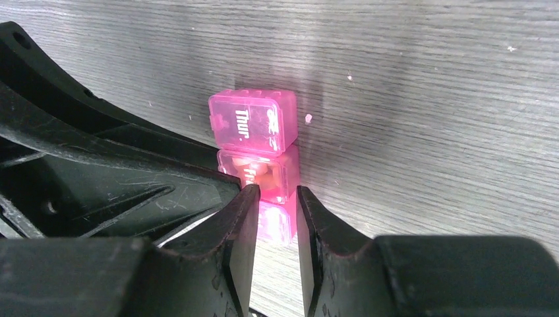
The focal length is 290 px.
1. How far from the camera would you say the point at (153, 104) is in centimeters? Round it.
19
2. From where this photo was taken, how far away is the point at (480, 202) in centimeters? Round it.
12
3. Q: distance between the point at (498, 191) and the point at (35, 154) in centimeters? Round it.
18
4. Let me know whether the point at (161, 213) is farther from the camera than 5.7cm.
Yes
5. Would the point at (498, 191) be more than 19cm from the camera in this shot?
No
6. Need depth of the point at (185, 219) from the camera. Report lengths in centimeters. Round it.
14
7. I want to know how far the point at (195, 243) is from the camera. Report lengths in centimeters. Round it.
7
